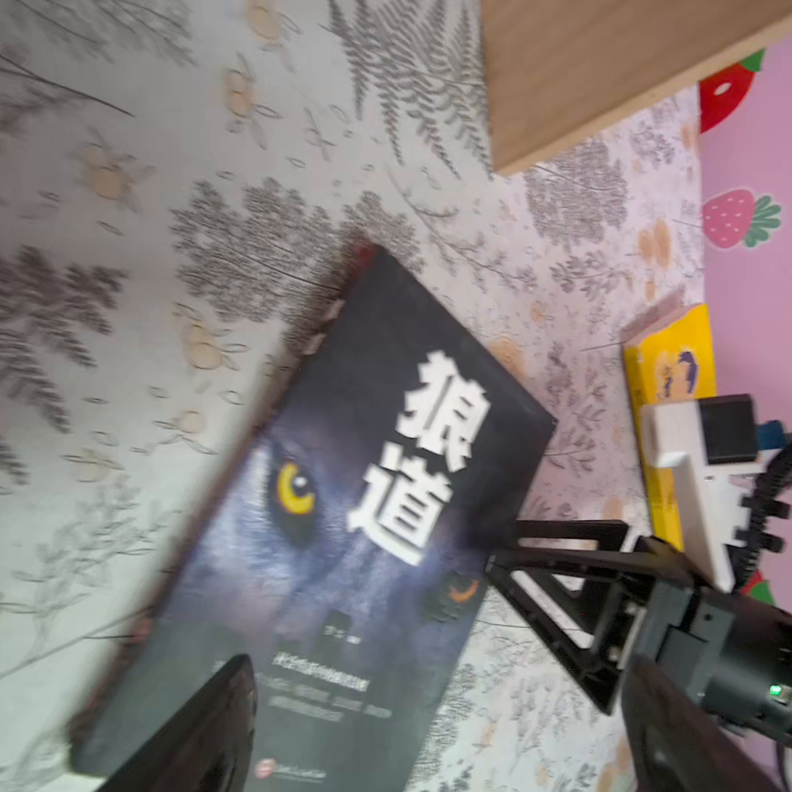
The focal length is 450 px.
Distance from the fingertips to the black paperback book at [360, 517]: 12 centimetres.
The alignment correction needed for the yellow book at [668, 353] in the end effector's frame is 21 centimetres to the right and 5 centimetres down.
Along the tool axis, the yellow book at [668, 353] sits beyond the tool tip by 34 centimetres.
